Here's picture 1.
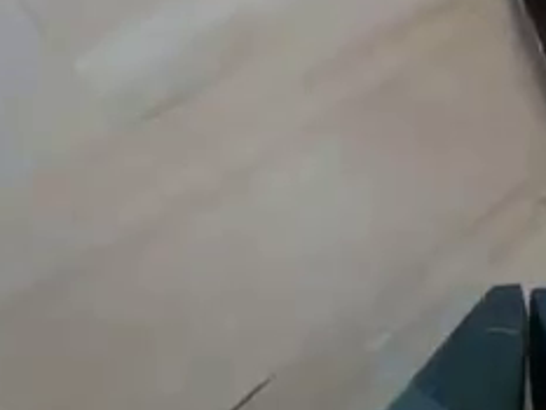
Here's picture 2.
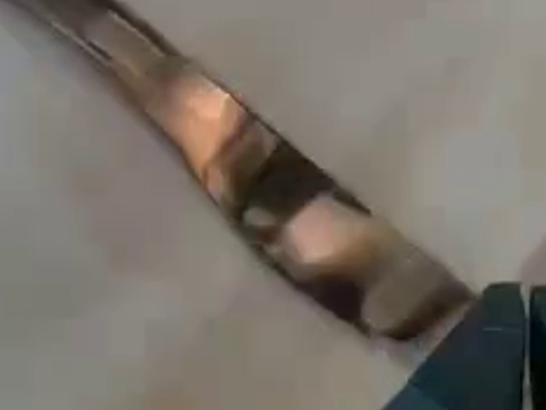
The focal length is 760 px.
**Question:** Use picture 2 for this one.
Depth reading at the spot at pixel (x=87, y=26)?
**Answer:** 14 centimeters or so.

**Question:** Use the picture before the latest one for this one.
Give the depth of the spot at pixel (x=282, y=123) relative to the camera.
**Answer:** Its depth is about 10 centimeters.

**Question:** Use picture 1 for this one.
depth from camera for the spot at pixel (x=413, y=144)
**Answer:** Its depth is about 10 centimeters.

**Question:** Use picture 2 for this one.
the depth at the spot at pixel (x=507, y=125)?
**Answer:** Somewhere near 16 centimeters.

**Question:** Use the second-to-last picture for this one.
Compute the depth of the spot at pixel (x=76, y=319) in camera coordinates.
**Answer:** Depth: 9 centimeters.

